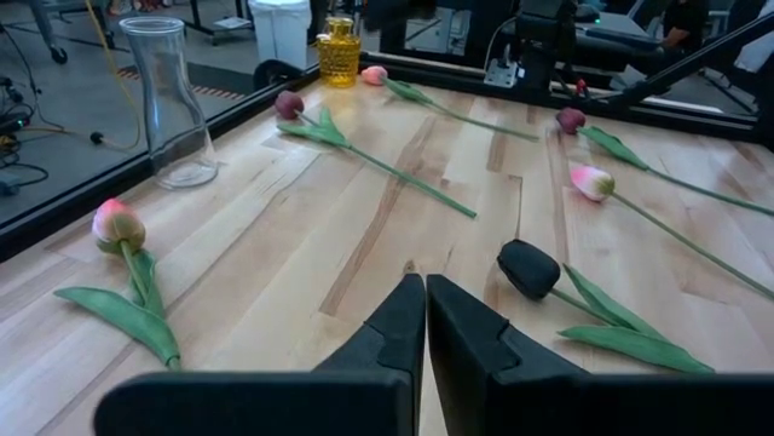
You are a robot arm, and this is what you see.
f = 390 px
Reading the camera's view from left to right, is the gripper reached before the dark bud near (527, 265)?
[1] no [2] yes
2
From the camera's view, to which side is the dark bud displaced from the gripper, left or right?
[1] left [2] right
2
